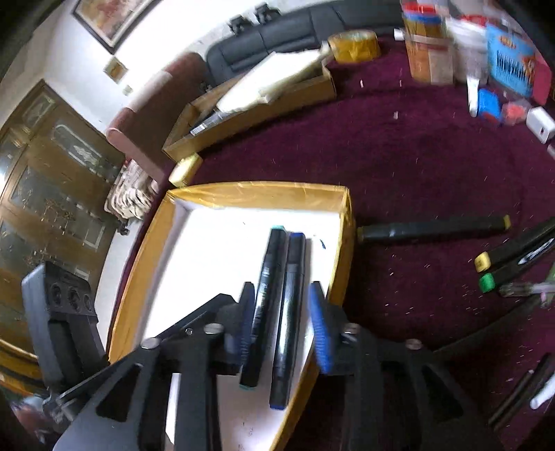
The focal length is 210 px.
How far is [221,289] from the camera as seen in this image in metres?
0.195

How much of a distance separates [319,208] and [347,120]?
144 millimetres

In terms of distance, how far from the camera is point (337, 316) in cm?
9.1

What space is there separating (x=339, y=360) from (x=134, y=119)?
4.416 feet

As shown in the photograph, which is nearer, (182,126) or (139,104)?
(182,126)

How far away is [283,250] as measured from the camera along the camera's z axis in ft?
0.583

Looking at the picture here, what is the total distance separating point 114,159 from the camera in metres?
2.186

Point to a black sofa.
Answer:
(295,31)

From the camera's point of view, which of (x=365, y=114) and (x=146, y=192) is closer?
(x=365, y=114)

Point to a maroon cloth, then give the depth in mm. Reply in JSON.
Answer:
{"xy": [433, 166], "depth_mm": 158}

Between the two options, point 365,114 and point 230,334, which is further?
point 365,114

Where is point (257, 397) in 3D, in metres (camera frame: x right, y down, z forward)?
(-0.017, 0.133, 0.136)

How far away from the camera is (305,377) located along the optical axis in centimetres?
10.4

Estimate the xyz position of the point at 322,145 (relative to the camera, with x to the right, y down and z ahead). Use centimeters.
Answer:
(5.0, -10.2, 22.7)

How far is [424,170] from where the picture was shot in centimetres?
16.2

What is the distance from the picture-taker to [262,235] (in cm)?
20.0

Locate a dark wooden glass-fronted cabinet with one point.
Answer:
(52, 166)

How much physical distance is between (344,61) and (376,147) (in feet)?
0.912

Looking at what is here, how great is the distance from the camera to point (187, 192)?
0.760 feet

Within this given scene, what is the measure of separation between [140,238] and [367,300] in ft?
1.102
